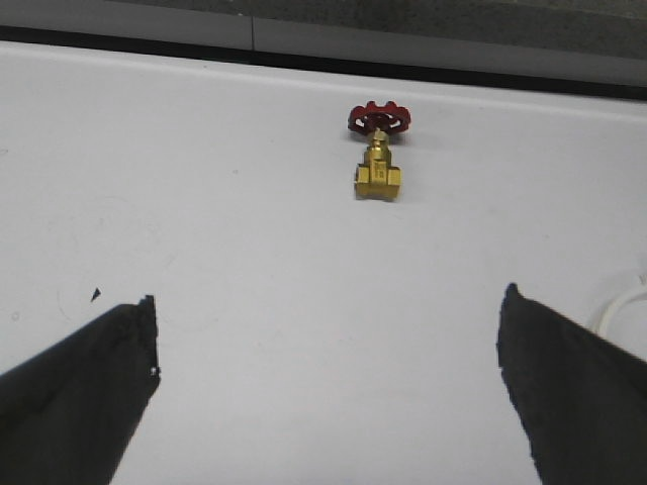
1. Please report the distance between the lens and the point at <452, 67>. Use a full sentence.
The distance from the camera to the point at <452, 67> is 46.6 centimeters.
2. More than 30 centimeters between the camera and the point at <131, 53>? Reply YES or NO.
YES.
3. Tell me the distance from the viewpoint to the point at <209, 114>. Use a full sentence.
Measured from the camera, the point at <209, 114> is 43.1 centimeters away.
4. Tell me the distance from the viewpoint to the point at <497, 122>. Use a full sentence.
Along the camera's viewing axis, the point at <497, 122> is 45.4 centimeters out.
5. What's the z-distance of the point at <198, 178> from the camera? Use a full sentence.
The camera's distance to the point at <198, 178> comes out to 39.9 centimeters.
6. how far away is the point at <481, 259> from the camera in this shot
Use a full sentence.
Relative to the camera, the point at <481, 259> sits at a depth of 38.6 centimeters.
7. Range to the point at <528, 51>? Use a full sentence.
Along the camera's viewing axis, the point at <528, 51> is 43.6 centimeters out.
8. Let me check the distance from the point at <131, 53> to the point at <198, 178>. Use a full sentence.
The 3D distance between the point at <131, 53> and the point at <198, 178> comes to 15.2 centimeters.
